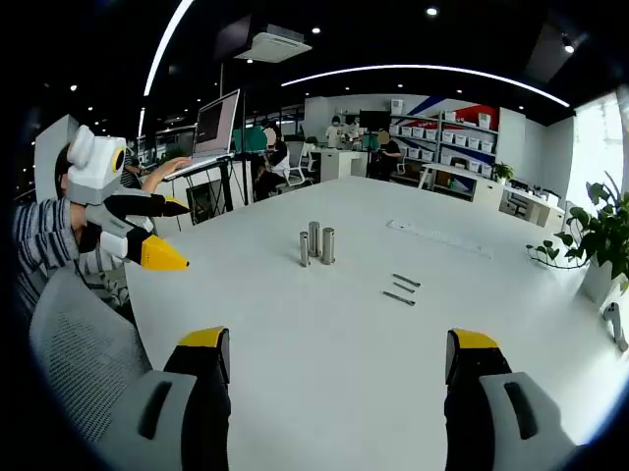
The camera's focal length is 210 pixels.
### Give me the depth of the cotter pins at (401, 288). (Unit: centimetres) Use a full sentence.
Along the camera's viewing axis, the cotter pins at (401, 288) is 31.3 centimetres out.

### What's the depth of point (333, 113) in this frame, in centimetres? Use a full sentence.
Point (333, 113) has a depth from the camera of 496.6 centimetres.

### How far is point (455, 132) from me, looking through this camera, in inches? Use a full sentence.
Seen from the camera, point (455, 132) lies at a depth of 142.9 inches.

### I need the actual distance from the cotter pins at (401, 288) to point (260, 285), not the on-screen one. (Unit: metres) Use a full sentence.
The direct distance between the cotter pins at (401, 288) and point (260, 285) works out to 0.227 metres.

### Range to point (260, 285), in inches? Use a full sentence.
Point (260, 285) is at a depth of 12.7 inches.

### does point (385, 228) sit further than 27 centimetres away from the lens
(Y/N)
Y

